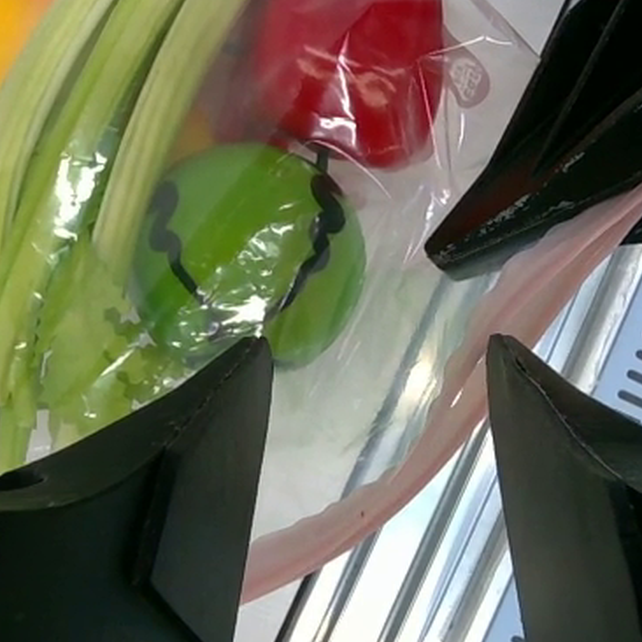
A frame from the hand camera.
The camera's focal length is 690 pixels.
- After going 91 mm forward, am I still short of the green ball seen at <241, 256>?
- nope
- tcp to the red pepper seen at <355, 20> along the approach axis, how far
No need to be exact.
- About 11 cm, forward only.
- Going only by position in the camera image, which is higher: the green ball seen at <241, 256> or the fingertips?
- The green ball seen at <241, 256> is higher in the camera image.
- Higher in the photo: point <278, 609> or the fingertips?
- In the photo, the fingertips appear higher than point <278, 609>.
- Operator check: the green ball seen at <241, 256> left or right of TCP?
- From what I can see, left.
